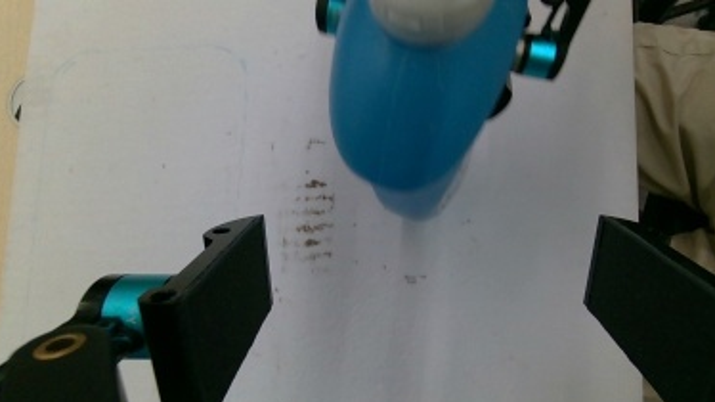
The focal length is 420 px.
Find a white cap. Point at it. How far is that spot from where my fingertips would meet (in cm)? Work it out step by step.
Where the fingertips would meet: pixel (427, 257), depth ≈ 11.4 cm
White cap: pixel (421, 22), depth ≈ 9.7 cm
Forward = object depth − fingertip depth = 9.7 − 11.4 = -1.7 cm
Right of the fingertips ≈ -0.3 cm
Down from the fingertips ≈ -5.6 cm
Distance = √(forward² + right² + down²) = √((-1.7)² + (-0.3)² + (-5.6)²) = 5.9 cm
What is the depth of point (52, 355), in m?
0.062
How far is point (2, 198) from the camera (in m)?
0.351
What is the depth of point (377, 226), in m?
0.315
